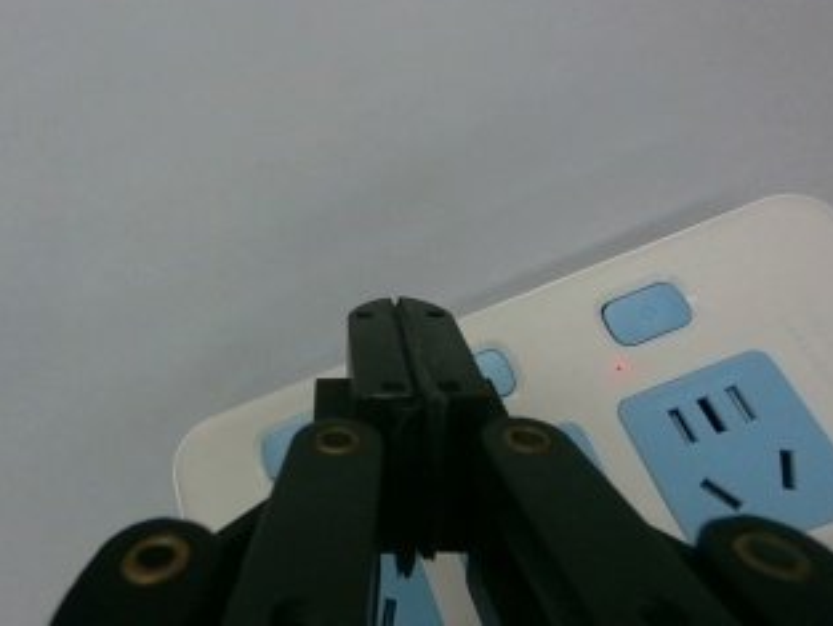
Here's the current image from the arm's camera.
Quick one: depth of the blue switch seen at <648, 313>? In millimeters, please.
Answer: 138 millimeters.
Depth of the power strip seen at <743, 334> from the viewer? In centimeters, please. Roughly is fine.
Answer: 13 centimeters.
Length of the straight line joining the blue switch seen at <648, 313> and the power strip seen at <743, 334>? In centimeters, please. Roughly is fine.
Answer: 2 centimeters.
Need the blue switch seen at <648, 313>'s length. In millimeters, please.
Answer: 19 millimeters.
